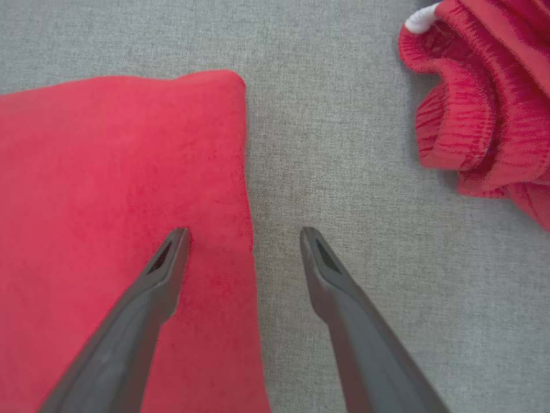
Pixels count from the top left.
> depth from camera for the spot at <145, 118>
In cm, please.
12.6 cm
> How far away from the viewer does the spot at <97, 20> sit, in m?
0.147 m
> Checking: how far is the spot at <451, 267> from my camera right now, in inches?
5.2 in
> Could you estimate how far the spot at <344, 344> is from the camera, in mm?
70 mm
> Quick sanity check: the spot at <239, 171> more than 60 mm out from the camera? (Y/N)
Y
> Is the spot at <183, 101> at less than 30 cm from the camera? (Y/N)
Y
